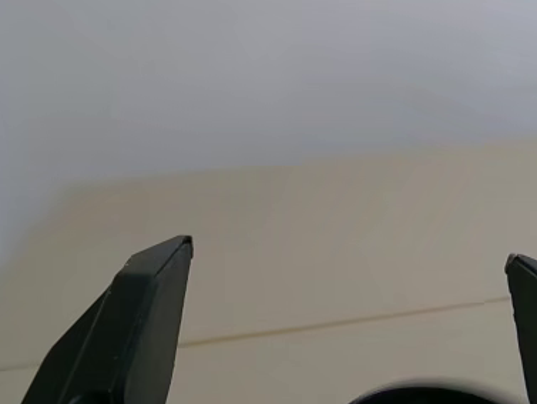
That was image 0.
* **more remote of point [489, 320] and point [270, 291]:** point [270, 291]
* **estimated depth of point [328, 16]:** 93.6 centimeters
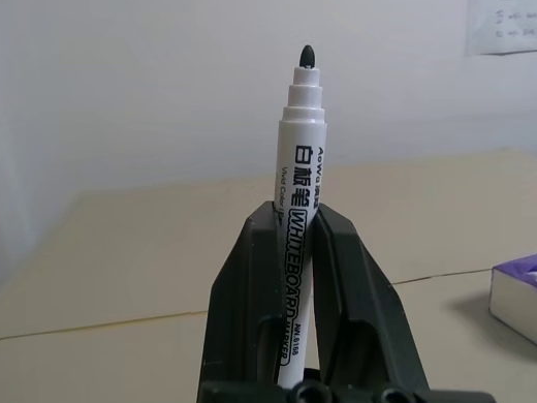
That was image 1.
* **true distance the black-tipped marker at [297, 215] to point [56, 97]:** 94.7 centimeters
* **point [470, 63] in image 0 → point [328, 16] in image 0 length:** 26.4 centimeters
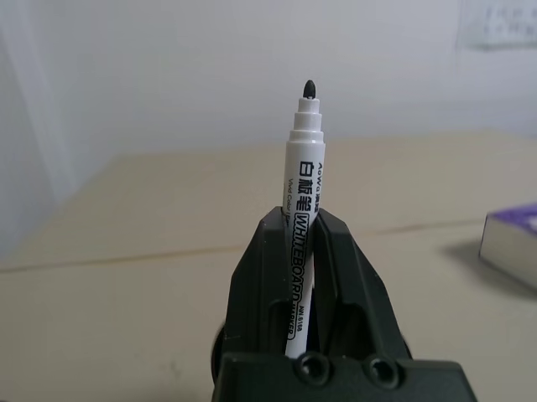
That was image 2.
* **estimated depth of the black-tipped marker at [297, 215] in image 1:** 12.5 centimeters
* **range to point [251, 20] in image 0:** 93.1 centimeters
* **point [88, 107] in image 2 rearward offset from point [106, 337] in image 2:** 57.2 centimeters
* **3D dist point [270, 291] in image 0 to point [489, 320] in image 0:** 19.4 centimeters
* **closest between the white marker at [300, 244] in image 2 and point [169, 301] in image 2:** the white marker at [300, 244] in image 2
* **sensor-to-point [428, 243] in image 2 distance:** 41.3 centimeters
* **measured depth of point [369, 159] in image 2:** 74.1 centimeters
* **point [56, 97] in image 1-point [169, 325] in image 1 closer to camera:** point [169, 325] in image 1
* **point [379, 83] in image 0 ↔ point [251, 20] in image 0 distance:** 23.9 centimeters
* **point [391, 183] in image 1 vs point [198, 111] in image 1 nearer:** point [391, 183] in image 1
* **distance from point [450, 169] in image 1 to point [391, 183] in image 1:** 16.3 centimeters
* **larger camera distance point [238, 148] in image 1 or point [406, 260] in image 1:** point [238, 148] in image 1
